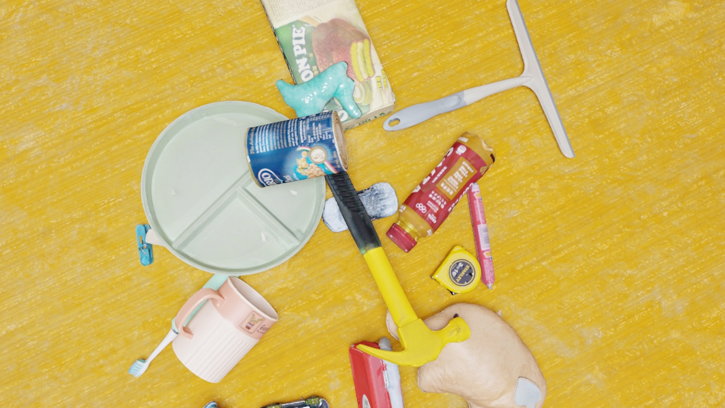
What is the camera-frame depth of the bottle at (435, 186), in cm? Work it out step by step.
Edge pixels: (483, 140), (395, 244)
Actual size across the line of sight ~ 18.0 cm
Size in pixels = sqrt((483 - 395)**2 + (244 - 140)**2) = 136 px
Focal length ~ 520 px
Distance from the camera = focal length * actual size / size in pixels = 520 * 18.0 / 136 = 68.8 cm
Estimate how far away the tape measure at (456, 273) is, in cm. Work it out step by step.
Edge pixels: (473, 255), (447, 289)
Actual size across the line of sight ~ 5.7 cm
Size in pixels = sqrt((473 - 447)**2 + (289 - 255)**2) = 43 px
Distance from the camera = focal length * actual size / size in pixels = 520 * 5.7 / 43 = 68.9 cm
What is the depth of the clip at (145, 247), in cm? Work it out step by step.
Edge pixels: (142, 224), (147, 265)
Actual size across the line of sight ~ 5.4 cm
Size in pixels = sqrt((147 - 142)**2 + (265 - 224)**2) = 41 px
Distance from the camera = focal length * actual size / size in pixels = 520 * 5.4 / 41 = 68.5 cm
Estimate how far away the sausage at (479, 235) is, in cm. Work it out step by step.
Edge pixels: (472, 184), (489, 289)
Actual size across the line of sight ~ 14.5 cm
Size in pixels = sqrt((489 - 472)**2 + (289 - 184)**2) = 106 px
Distance from the camera = focal length * actual size / size in pixels = 520 * 14.5 / 106 = 71.1 cm
